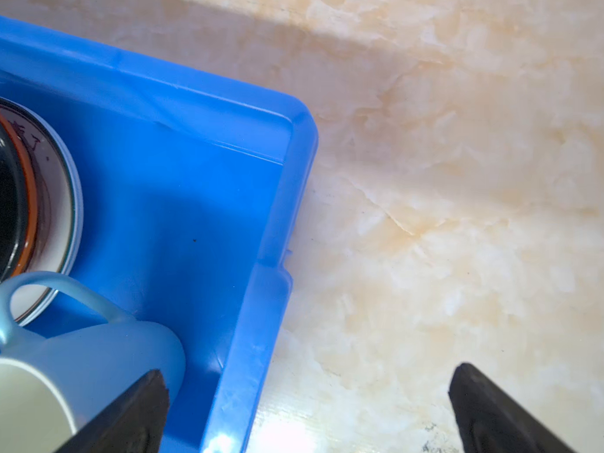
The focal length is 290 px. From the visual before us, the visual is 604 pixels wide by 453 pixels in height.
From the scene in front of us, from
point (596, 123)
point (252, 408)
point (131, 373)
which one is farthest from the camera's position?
point (596, 123)

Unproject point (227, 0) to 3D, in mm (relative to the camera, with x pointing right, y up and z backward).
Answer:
(-64, 183, -249)

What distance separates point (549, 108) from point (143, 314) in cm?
35.2

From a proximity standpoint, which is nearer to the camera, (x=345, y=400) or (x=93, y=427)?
(x=93, y=427)

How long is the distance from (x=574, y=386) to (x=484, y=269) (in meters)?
0.096

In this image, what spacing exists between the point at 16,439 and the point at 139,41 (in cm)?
27.7

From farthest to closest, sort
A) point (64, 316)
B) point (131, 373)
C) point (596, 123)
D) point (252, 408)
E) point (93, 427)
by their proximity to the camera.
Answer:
point (64, 316), point (596, 123), point (131, 373), point (252, 408), point (93, 427)

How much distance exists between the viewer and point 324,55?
0.238 metres

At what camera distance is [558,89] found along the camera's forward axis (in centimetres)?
21.7

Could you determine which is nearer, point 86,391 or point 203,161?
point 86,391

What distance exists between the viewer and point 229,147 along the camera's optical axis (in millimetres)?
237

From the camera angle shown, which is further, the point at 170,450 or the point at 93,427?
the point at 170,450

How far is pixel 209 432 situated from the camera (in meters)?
0.140

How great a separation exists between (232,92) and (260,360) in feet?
0.396

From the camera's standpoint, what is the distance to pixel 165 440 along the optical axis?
23.3 cm

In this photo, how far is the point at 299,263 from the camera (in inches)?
9.20

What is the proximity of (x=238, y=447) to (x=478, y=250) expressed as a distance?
0.197 meters

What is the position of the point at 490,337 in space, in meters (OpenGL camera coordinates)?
(0.140, -0.076, -0.217)

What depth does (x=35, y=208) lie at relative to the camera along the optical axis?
0.695 ft

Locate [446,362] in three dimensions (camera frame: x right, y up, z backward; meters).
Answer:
(0.108, -0.094, -0.220)

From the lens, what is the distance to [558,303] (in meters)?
0.213

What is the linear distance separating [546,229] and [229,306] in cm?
24.7

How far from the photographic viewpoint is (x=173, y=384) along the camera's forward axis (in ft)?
0.714
